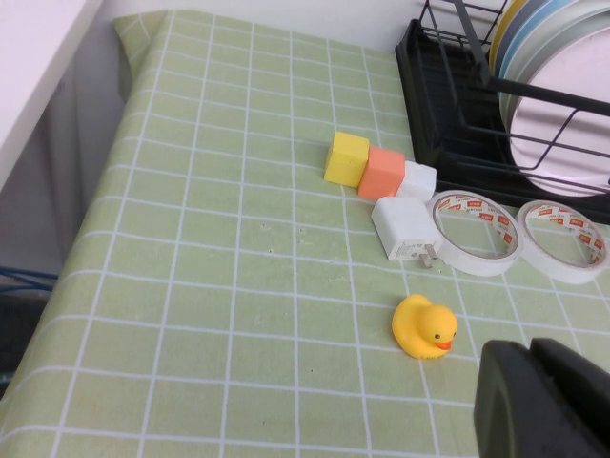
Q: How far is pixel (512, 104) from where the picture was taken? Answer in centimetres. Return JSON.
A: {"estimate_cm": 56.0}
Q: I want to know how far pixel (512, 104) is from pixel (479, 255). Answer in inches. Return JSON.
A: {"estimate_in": 6.0}
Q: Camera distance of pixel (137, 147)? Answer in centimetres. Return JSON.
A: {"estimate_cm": 52.4}
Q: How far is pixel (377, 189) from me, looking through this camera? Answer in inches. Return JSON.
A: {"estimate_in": 21.3}
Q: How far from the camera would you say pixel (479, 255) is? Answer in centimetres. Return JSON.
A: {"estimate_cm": 53.0}
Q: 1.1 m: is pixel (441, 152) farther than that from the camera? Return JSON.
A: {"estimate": false}
